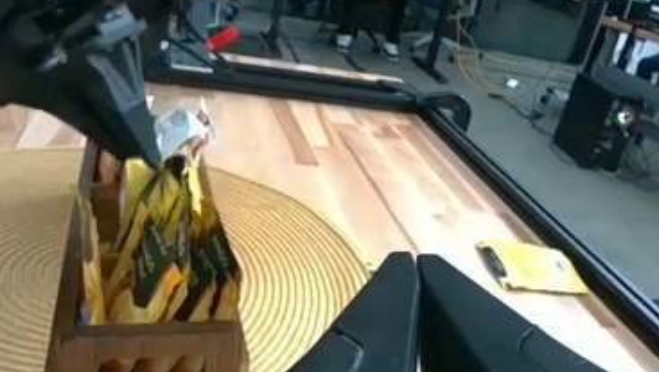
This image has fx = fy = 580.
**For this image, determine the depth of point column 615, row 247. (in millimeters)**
approx. 2534 mm

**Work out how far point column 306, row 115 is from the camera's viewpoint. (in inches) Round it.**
approx. 28 in

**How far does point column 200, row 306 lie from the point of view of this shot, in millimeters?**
approx. 247 mm

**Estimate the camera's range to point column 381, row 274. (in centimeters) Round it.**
approx. 9 cm

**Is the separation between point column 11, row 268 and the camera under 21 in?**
yes

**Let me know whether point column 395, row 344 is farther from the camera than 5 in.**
no

